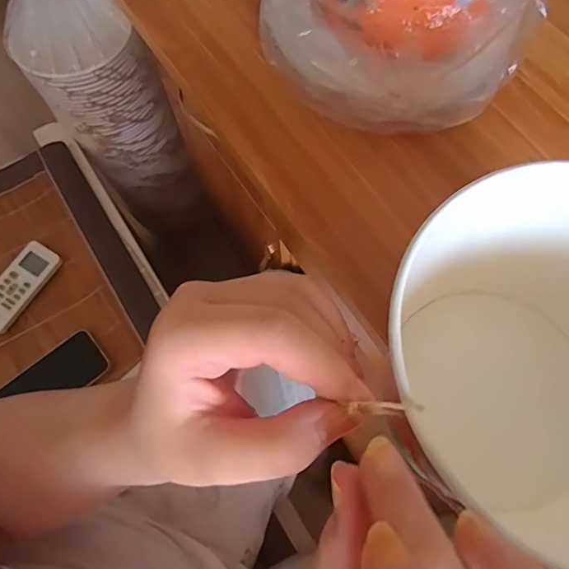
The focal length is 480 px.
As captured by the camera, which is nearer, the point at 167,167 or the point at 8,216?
the point at 8,216

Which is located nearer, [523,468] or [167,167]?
[523,468]

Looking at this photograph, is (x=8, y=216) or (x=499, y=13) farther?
(x=8, y=216)

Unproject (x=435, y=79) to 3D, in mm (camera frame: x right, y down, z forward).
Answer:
(111, -150, 336)

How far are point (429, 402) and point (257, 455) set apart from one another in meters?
0.176

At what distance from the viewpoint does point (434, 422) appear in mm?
308

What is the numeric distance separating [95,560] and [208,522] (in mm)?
133

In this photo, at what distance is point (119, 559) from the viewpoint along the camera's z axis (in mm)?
380

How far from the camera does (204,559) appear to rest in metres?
0.426

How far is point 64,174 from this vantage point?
2.716 feet

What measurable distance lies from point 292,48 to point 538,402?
0.974ft

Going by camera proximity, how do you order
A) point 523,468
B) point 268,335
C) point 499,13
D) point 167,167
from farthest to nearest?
1. point 167,167
2. point 499,13
3. point 523,468
4. point 268,335

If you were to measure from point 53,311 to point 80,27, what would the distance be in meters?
0.387

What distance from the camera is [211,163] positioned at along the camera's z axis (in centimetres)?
83.8

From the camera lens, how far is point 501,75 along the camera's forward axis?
366 millimetres

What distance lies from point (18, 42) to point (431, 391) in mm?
663

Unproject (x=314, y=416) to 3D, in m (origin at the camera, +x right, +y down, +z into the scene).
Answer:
(0.011, 0.045, 0.168)

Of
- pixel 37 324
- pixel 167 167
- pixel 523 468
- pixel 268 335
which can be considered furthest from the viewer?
pixel 167 167

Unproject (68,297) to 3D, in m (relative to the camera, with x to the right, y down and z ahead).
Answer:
(-0.306, 0.017, 0.693)

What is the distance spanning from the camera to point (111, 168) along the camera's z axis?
0.825 m

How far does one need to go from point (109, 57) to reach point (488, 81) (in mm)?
506

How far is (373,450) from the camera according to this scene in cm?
14.8

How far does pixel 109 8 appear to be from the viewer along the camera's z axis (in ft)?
2.042
